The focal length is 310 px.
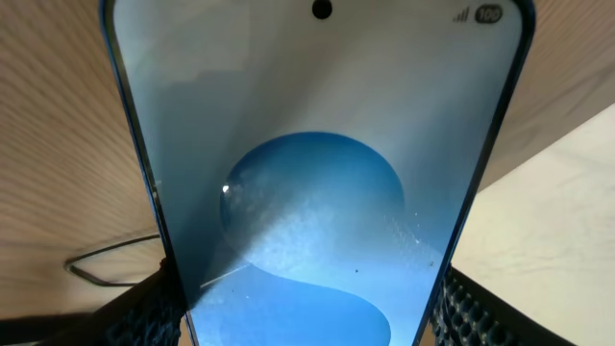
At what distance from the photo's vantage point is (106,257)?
278mm

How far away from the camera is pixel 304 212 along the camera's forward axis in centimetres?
7.7

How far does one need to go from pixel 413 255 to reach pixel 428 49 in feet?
0.171

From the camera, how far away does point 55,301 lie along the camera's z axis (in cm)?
36.0

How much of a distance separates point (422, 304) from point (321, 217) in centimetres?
4.4

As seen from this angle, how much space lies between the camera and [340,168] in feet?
0.232

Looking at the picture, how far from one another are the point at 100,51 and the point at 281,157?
0.259ft

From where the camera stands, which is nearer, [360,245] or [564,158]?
[360,245]

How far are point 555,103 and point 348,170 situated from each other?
306 millimetres

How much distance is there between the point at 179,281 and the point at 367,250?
0.171 ft

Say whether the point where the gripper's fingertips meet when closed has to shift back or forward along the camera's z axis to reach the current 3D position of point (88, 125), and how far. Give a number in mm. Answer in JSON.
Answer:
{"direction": "forward", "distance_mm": 34}

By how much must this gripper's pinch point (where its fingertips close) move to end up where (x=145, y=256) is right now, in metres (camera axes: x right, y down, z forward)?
(-0.164, 0.049, 0.216)

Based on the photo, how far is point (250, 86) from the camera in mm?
63

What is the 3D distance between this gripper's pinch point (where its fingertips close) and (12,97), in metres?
0.118

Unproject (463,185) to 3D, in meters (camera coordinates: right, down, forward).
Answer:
(0.036, 0.003, 0.072)

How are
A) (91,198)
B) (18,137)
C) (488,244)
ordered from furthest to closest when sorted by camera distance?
(488,244) > (91,198) > (18,137)

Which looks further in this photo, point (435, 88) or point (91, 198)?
point (91, 198)

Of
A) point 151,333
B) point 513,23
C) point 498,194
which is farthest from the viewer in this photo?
point 498,194

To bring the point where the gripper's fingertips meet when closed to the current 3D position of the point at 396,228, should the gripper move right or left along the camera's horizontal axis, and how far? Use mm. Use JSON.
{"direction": "right", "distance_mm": 23}

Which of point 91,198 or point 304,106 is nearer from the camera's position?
point 304,106

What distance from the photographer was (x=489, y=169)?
45.0cm

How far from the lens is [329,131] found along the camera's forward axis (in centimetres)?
6.7

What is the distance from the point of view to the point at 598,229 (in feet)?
1.289

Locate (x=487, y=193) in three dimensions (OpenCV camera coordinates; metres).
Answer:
(0.337, 0.038, 0.587)

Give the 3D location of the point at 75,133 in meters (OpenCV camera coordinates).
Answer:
(-0.099, -0.017, 0.131)

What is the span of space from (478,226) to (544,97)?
0.457m

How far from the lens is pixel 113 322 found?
0.062 metres
